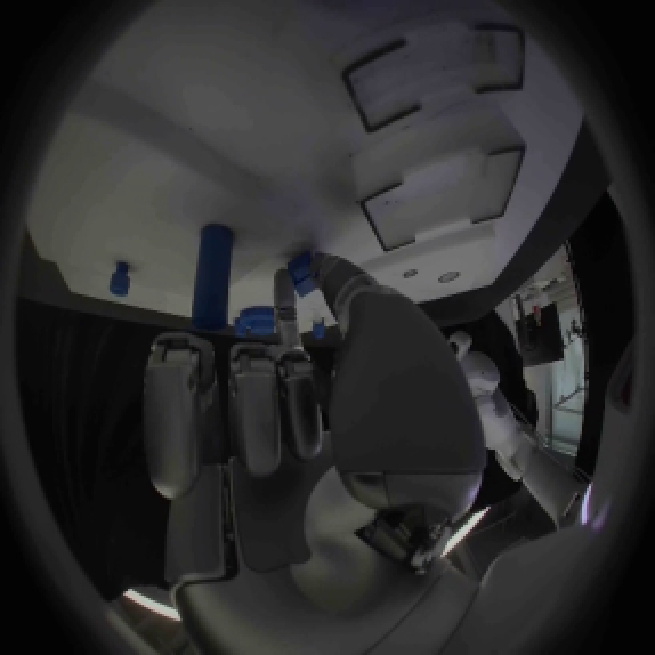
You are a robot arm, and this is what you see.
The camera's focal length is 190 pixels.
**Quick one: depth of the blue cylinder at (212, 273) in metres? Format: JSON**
{"result_m": 0.068}

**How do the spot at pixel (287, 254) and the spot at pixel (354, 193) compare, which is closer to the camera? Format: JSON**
{"result": "spot at pixel (354, 193)"}

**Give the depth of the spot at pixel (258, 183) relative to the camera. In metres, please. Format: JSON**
{"result_m": 0.069}

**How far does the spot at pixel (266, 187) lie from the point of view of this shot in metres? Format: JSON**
{"result_m": 0.072}

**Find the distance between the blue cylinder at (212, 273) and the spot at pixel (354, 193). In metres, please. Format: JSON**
{"result_m": 0.071}

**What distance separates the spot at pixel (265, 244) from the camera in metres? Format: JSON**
{"result_m": 0.091}

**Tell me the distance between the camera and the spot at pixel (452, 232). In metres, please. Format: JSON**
{"result_m": 0.105}

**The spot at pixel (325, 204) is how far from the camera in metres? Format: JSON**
{"result_m": 0.086}

